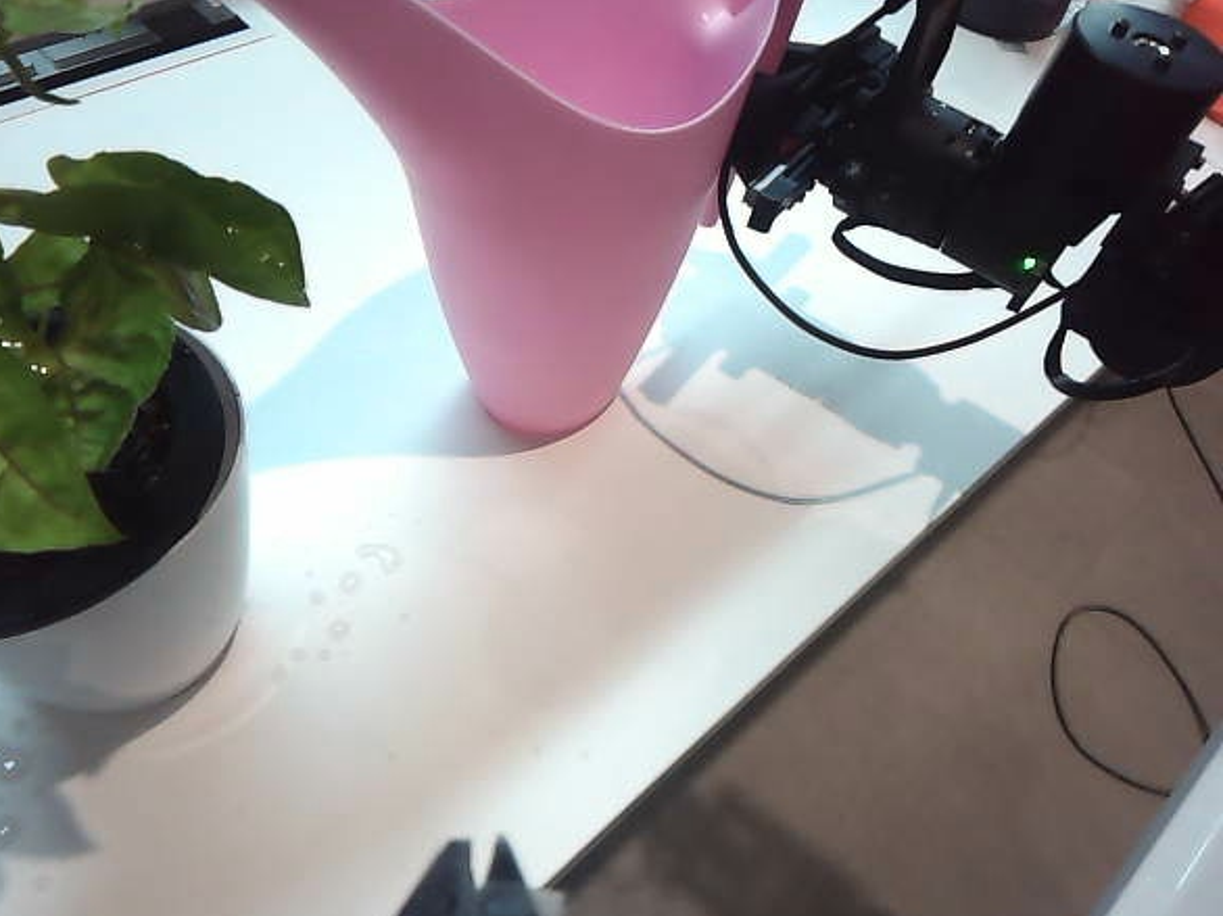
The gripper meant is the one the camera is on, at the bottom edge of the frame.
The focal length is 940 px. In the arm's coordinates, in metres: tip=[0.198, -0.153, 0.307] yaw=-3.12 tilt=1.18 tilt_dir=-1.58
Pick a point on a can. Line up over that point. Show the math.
Can: pixel (556, 182)
Going straight down, the gripper lands: below the picture
Error right in the picture ≈ 0.008 m
Error up in the picture ≈ 0.259 m
Picture right, in the arm's axes = (cos(yaw), sin(yaw)) = (cos(-3.12), sin(-3.12)) = (-1.000, -0.022)
Picture up, in the arm's axes = (-sin(yaw), cos(yaw)) = (0.022, -1.000)
Move = error right · picture right + error up · picture up = 0.008 · (-1.000, -0.022) + 0.259 · (0.022, -1.000) = (-0.002, -0.259) m
New position = tip + move = (0.198, -0.153) + (-0.002, -0.259) = (0.196, -0.412) m
Length of the move = √((-0.002)² + (-0.259)²) = 0.259 m
Already lined up (within 0.02 m)? 0.259 ≥ 0.02, so no
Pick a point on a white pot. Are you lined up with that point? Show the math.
White pot: pixel (88, 601)
Going straight down, the gripper lands: below the picture
Error right in the picture ≈ -0.122 m
Error up in the picture ≈ 0.120 m
Picture right, in the arm's axes = (cos(yaw), sin(yaw)) = (cos(-3.12), sin(-3.12)) = (-1.000, -0.022)
Picture up, in the arm's axes = (-sin(yaw), cos(yaw)) = (0.022, -1.000)
Move = error right · picture right + error up · picture up = -0.122 · (-1.000, -0.022) + 0.120 · (0.022, -1.000) = (0.125, -0.117) m
New position = tip + move = (0.198, -0.153) + (0.125, -0.117) = (0.323, -0.270) m
Length of the move = √(0.125² + (-0.117)²) = 0.171 m
Lined up (within 0.02 m)? 0.171 ≥ 0.02, so no
